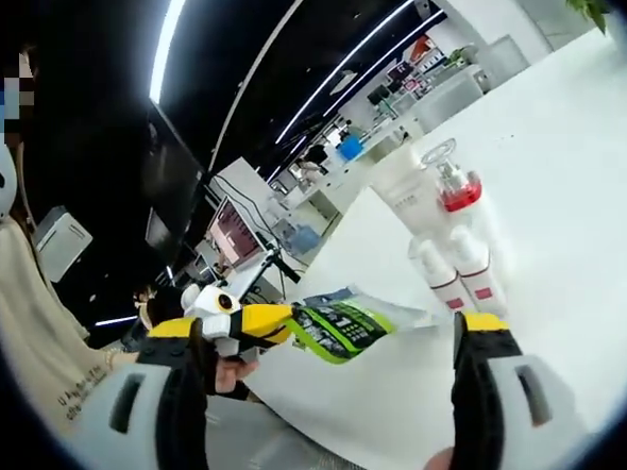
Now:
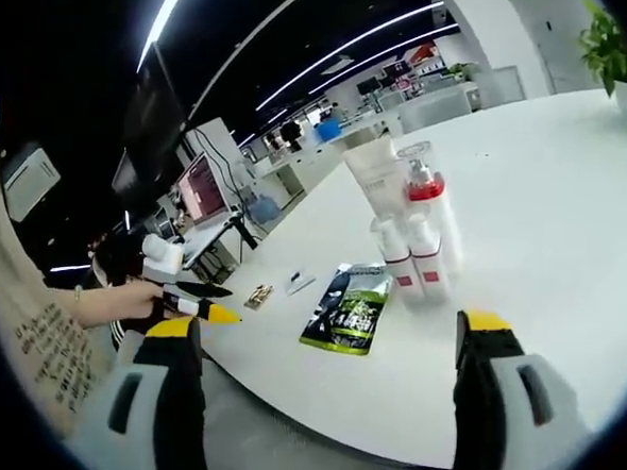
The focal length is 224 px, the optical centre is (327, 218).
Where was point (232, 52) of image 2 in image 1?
[237, 92]
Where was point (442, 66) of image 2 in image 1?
[442, 56]
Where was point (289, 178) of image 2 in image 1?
[322, 203]
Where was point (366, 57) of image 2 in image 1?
[367, 68]
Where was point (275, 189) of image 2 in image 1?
[311, 217]
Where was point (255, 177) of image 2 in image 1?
[289, 208]
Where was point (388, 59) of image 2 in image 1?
[389, 63]
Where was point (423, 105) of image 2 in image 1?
[436, 100]
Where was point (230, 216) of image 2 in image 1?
[266, 255]
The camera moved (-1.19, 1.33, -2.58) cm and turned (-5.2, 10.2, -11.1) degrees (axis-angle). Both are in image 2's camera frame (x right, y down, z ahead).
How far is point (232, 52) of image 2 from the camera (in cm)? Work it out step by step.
Same point in image 1: (237, 92)
Lens distortion: too large to triangulate
Depth by eye ≈ 235.8 cm
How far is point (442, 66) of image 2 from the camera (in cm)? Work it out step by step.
Same point in image 1: (442, 56)
Lens distortion: too large to triangulate
Depth by eye ≈ 387.1 cm
